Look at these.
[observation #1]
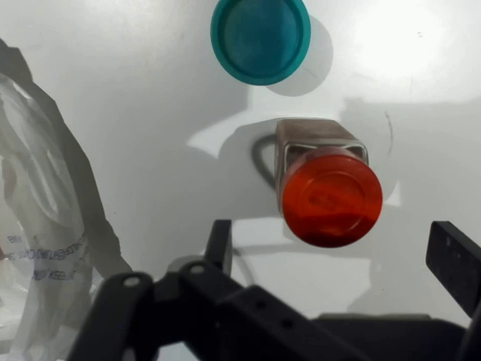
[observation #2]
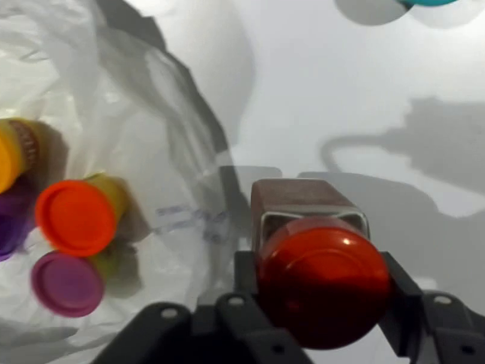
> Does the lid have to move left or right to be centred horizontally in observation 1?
left
